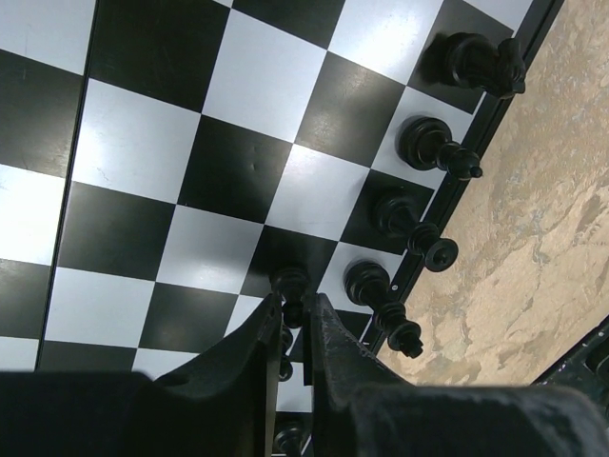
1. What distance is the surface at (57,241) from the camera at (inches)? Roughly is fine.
~5 in.
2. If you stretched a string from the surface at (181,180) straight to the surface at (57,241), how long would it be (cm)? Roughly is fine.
~4 cm.
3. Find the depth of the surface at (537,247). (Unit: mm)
~219 mm.
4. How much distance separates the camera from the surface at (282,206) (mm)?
~150 mm.
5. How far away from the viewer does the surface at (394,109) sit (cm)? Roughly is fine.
~14 cm.
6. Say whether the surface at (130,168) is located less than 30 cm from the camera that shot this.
Yes.
